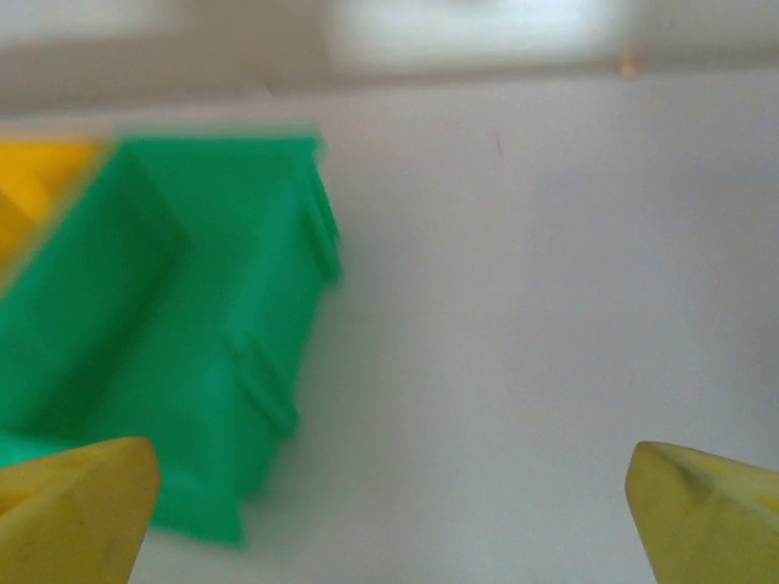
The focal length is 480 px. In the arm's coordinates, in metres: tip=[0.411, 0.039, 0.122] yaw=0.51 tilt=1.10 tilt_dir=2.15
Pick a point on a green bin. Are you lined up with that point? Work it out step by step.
Green bin: at (158, 329)
Spot straight below the gripper: (432, 550)
Gap right in the image ≈ -0.151 m
Gap up in the image ≈ 0.112 m
Image right, in the arm's axes = (cos(yaw), sin(yaw)) = (cos(0.51), sin(0.51)) = (0.873, 0.488)
Image up, in the arm's axes = (-sin(yaw), cos(yaw)) = (-0.488, 0.873)
Move = gap right · image right + gap up · image up = -0.151 · (0.873, 0.488) + 0.112 · (-0.488, 0.873) = (-0.186, 0.024) m
Goal = tip + move = (0.411, 0.039) + (-0.186, 0.024) = (0.225, 0.063) m
Length of the move = √((-0.186)² + 0.024²) = 0.188 m
Lined up (within 0.02 m)? 0.188 ≥ 0.02, so no
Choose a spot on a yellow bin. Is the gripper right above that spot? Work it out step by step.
Yellow bin: at (31, 183)
Spot straight below the gripper: (432, 550)
Gap right in the image ≈ -0.235 m
Gap up in the image ≈ 0.194 m
Image right, in the arm's axes = (cos(yaw), sin(yaw)) = (cos(0.51), sin(0.51)) = (0.873, 0.488)
Image up, in the arm's axes = (-sin(yaw), cos(yaw)) = (-0.488, 0.873)
Move = gap right · image right + gap up · image up = -0.235 · (0.873, 0.488) + 0.194 · (-0.488, 0.873) = (-0.300, 0.055) m
Goal = tip + move = (0.411, 0.039) + (-0.300, 0.055) = (0.111, 0.094) m
Length of the move = √((-0.300)² + 0.055²) = 0.305 m
Lined up (within 0.02 m)? 0.305 ≥ 0.02, so no
